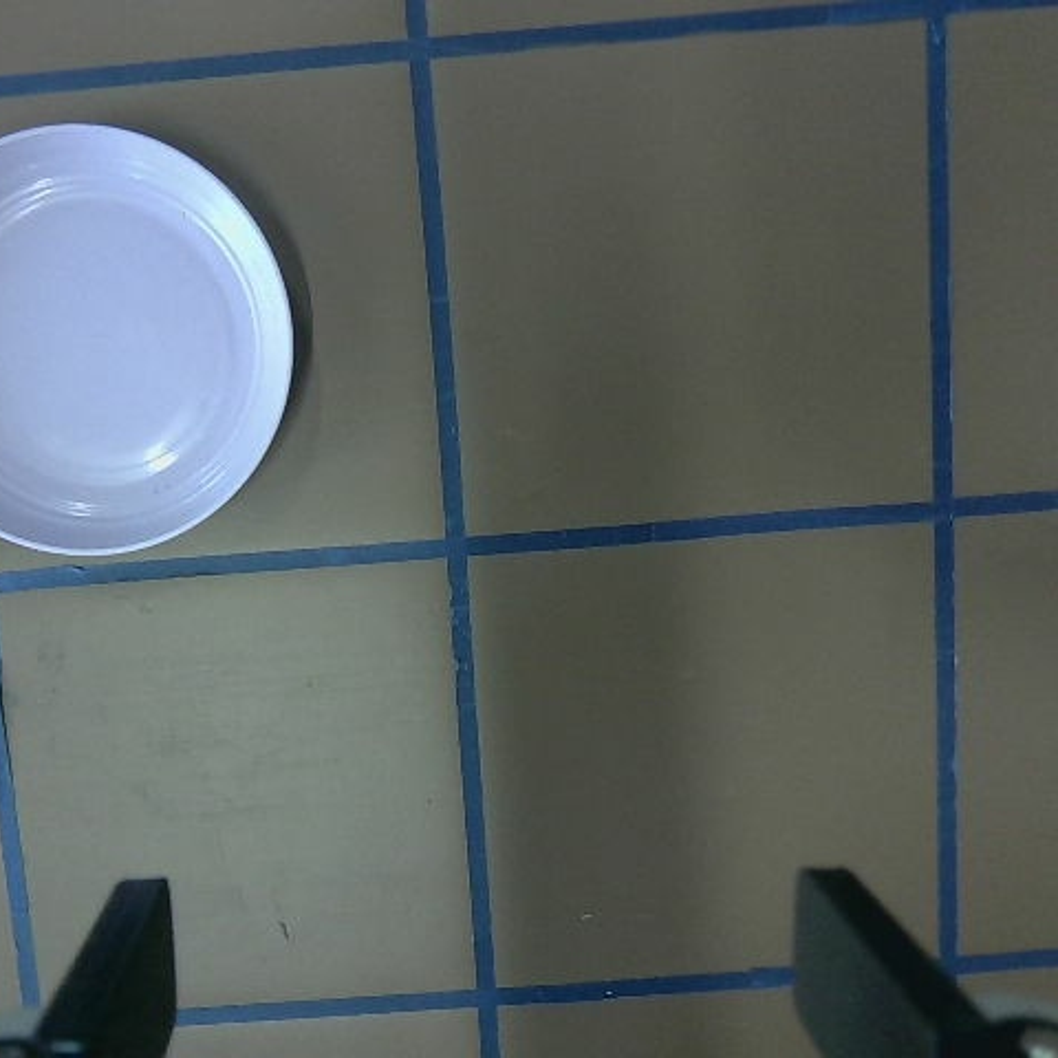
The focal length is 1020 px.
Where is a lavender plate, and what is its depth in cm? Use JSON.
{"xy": [82, 333], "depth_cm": 49.6}
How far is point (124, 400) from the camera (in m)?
0.500
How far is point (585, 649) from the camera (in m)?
0.511
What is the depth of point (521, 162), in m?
0.486
